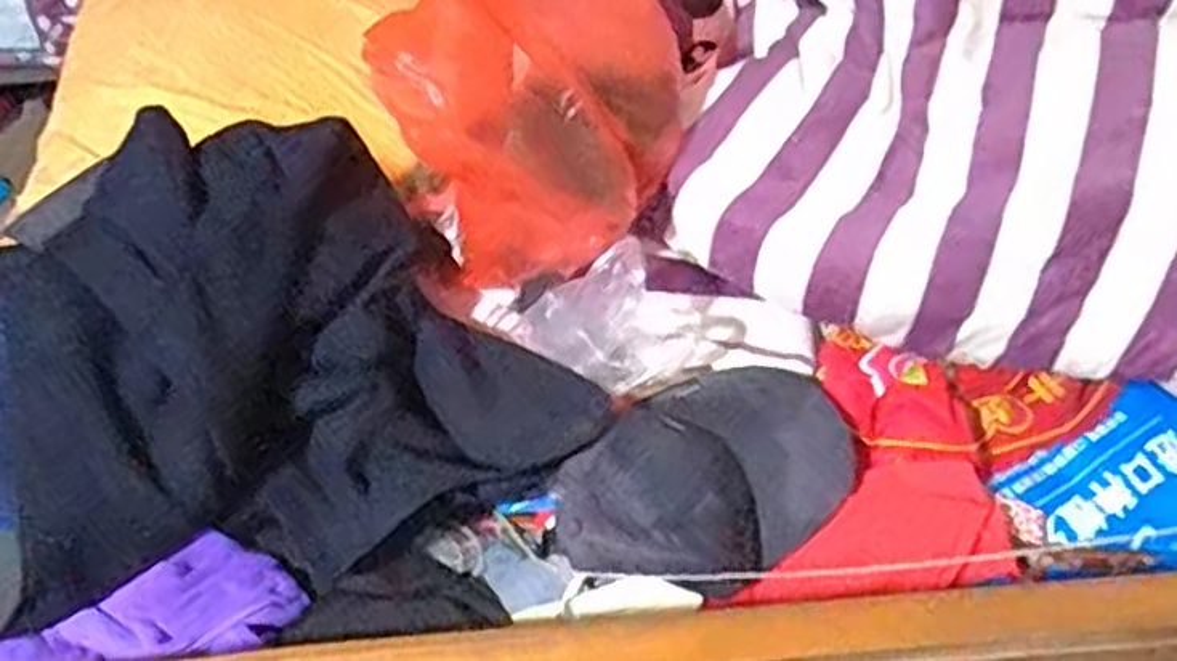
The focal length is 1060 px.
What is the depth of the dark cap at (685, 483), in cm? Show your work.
Endpoints: (552, 483), (857, 468)
Actual span ≈ 23.2 cm
Span in the image = √((857 - 552)² + (483 - 468)²) = 305 px
Depth = focal length · actual span / span in the image = 1060 · 23.2 / 305 = 80.6 cm
